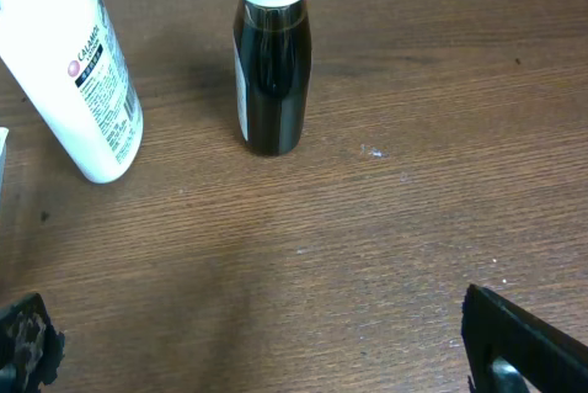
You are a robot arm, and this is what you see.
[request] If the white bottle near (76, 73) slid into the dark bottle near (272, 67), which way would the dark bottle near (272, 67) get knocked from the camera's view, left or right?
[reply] right
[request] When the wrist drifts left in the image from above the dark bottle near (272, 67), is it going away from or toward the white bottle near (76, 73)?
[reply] toward
